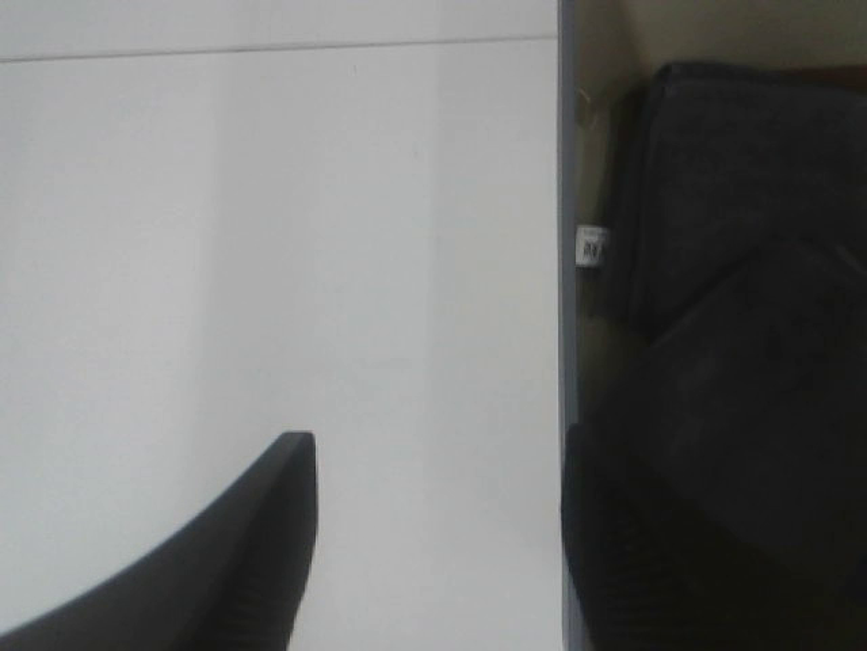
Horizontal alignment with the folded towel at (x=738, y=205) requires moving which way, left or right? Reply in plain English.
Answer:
Pretty sure it's right.
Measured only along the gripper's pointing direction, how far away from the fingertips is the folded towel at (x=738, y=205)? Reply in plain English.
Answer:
Roughly 0.301 m ahead of the tips.
